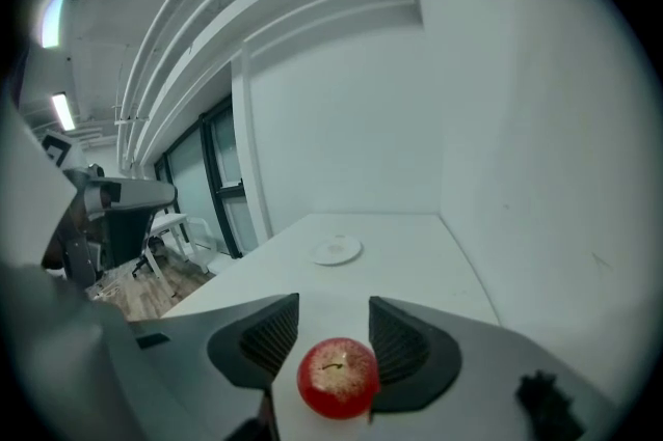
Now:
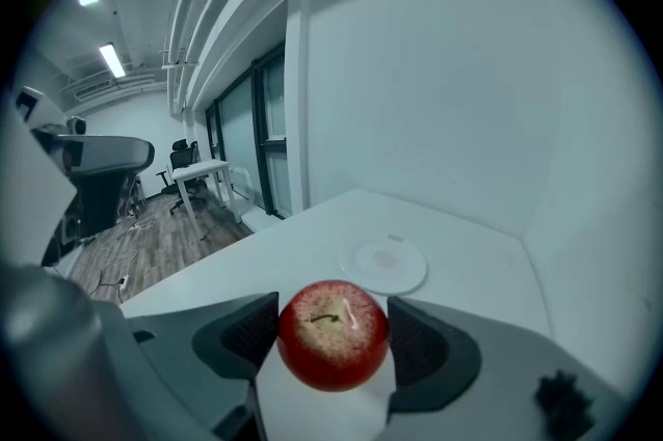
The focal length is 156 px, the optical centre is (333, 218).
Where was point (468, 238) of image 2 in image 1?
[393, 224]
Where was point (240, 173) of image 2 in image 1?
[197, 224]
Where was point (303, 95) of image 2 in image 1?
[253, 147]
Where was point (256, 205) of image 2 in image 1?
[219, 253]
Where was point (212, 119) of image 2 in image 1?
[162, 173]
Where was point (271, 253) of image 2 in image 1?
[259, 265]
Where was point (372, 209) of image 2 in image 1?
[323, 224]
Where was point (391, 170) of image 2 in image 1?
[331, 194]
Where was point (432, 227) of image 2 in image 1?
[366, 224]
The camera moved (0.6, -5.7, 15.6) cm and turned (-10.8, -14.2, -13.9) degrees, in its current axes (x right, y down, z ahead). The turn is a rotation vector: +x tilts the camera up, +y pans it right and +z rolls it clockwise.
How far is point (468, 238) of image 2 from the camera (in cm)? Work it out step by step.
In image 1: (393, 224)
Lens distortion: too large to triangulate
Depth: about 32.1 cm
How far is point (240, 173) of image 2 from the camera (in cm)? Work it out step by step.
In image 1: (197, 224)
Lens distortion: too large to triangulate
Depth: about 227.8 cm
